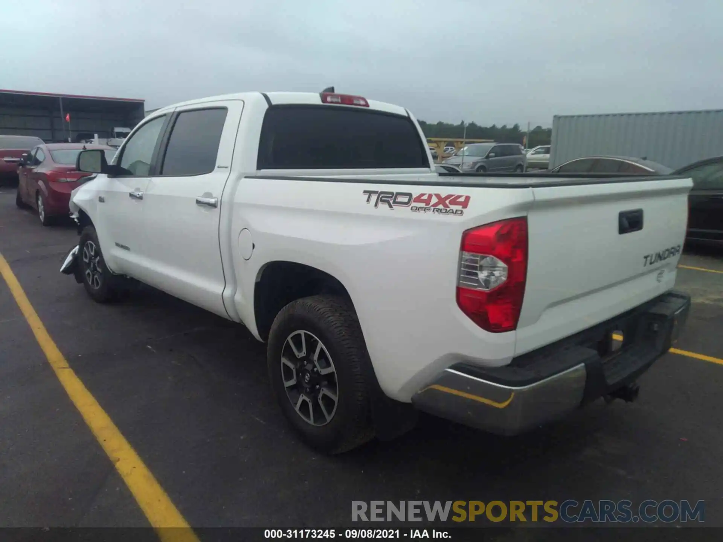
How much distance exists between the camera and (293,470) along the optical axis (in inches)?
118

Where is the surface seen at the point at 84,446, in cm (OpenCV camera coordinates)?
(-159, 101, 324)

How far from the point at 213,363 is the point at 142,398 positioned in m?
0.69

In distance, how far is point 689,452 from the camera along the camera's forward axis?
318cm

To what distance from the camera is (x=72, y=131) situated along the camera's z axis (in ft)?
105

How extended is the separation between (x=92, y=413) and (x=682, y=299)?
369 centimetres

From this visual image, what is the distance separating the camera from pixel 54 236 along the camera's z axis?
32.9 feet

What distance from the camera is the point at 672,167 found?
16625mm

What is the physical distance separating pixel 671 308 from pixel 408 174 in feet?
6.97

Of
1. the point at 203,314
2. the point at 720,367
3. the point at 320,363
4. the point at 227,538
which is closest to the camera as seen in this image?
the point at 227,538

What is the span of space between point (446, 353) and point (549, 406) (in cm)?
46

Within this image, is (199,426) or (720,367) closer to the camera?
(199,426)

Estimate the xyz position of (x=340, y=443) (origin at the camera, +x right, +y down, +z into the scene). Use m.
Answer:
(-0.11, 0.90, 2.93)

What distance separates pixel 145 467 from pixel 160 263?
1821 mm

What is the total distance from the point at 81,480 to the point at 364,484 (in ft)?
4.81

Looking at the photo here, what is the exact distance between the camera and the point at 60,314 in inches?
222

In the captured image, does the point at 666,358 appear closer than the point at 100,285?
Yes

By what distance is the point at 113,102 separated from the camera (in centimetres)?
3044

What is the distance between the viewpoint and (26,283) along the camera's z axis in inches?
270

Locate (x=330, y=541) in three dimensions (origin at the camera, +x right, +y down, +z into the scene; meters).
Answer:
(-0.14, 1.21, 2.53)

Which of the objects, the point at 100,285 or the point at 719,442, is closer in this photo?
the point at 719,442

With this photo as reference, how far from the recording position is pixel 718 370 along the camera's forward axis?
4273mm

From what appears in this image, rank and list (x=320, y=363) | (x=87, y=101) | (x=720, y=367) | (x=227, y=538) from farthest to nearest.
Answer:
1. (x=87, y=101)
2. (x=720, y=367)
3. (x=320, y=363)
4. (x=227, y=538)
